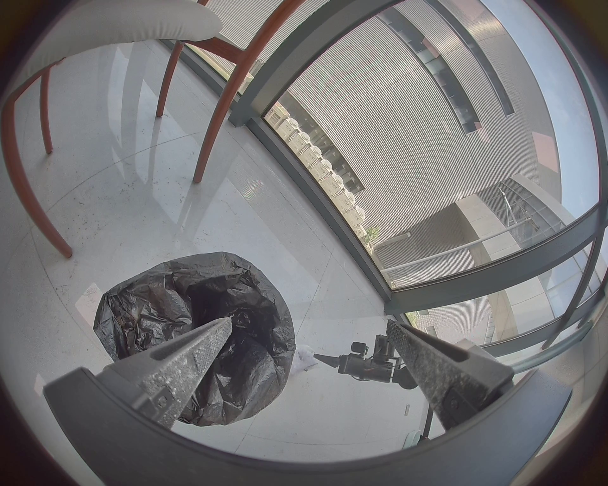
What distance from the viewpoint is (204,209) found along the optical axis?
456 mm

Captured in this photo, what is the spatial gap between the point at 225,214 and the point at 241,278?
0.36 m

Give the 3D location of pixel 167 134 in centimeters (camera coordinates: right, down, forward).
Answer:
(-47.9, -38.5, 40.6)

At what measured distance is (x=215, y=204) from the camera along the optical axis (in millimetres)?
490

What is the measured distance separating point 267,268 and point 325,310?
1.074ft

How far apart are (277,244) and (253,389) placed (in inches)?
19.38

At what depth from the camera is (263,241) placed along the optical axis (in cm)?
58.3

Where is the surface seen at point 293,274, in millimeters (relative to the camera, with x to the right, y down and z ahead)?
(-39, 119, 632)

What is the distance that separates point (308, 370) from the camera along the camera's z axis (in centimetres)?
51.7

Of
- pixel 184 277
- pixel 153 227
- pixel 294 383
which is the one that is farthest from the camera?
pixel 294 383

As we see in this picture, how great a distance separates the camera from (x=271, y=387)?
0.19m

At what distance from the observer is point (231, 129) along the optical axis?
634 millimetres

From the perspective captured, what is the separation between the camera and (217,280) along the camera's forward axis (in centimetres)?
20.4

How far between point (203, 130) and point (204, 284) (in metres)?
0.67

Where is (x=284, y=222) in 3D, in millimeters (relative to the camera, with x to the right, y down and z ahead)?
(-82, -91, 692)

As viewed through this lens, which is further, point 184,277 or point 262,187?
point 262,187

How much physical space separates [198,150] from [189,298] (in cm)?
56.3

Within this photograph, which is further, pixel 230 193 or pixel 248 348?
pixel 230 193

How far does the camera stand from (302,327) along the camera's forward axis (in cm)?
57.3

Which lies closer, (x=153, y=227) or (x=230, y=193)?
(x=153, y=227)

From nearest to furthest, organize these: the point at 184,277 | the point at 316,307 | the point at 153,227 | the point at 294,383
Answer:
1. the point at 184,277
2. the point at 153,227
3. the point at 294,383
4. the point at 316,307

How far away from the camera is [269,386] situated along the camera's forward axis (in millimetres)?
189

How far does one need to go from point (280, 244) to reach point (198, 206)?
1.056 feet
